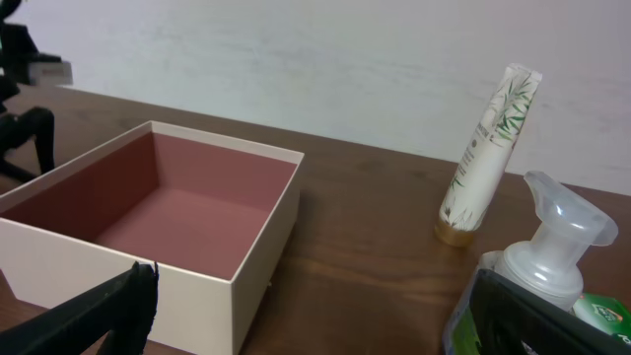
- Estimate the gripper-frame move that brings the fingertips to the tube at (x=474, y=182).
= right 16.9 centimeters / down 7.5 centimeters / forward 23.2 centimeters
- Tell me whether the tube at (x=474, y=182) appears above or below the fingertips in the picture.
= above
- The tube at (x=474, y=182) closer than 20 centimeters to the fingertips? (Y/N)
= N
